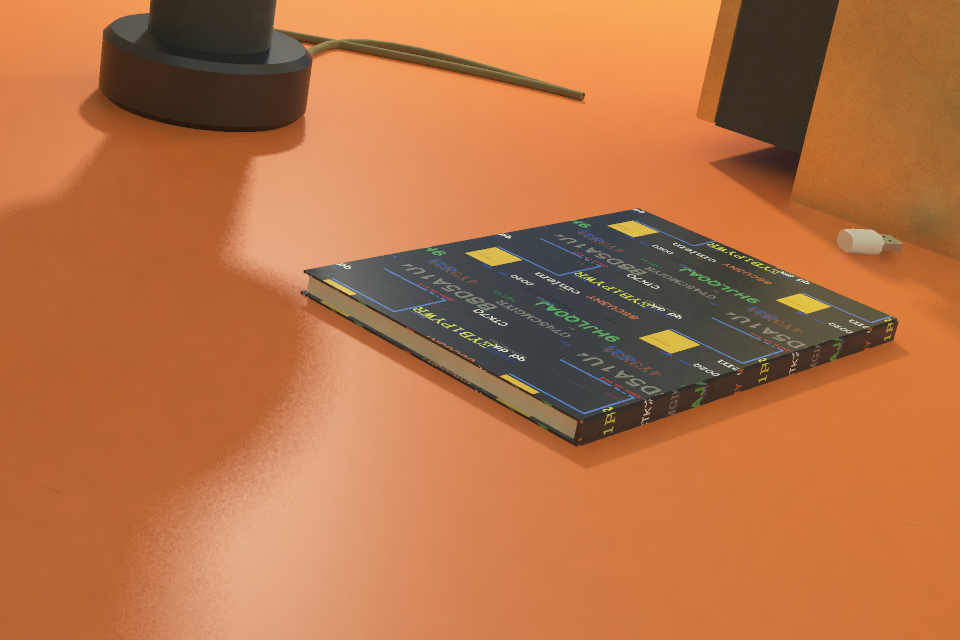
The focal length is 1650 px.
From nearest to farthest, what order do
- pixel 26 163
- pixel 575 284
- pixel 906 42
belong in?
pixel 575 284 → pixel 26 163 → pixel 906 42

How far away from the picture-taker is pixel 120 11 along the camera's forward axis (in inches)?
40.41

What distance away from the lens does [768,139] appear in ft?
3.005

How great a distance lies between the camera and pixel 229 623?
1.396 ft

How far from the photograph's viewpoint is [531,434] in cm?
56.0

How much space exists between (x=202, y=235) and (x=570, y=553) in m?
0.263

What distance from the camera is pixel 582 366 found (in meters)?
0.597

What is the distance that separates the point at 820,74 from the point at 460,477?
451 millimetres

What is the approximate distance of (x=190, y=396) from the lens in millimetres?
544

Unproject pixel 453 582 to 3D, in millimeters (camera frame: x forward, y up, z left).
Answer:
(463, -73, 7)

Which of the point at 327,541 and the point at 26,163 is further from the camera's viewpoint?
the point at 26,163

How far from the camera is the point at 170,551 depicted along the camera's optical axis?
0.453 m

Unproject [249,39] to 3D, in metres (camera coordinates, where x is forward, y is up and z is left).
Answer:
(0.834, 0.141, 0.116)

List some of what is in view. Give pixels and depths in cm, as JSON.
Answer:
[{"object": "book", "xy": [599, 319], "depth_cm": 64.4}]

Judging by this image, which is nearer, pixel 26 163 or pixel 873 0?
pixel 26 163

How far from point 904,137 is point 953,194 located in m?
0.038

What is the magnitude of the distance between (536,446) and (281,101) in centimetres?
34.3

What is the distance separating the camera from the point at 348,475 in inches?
20.12
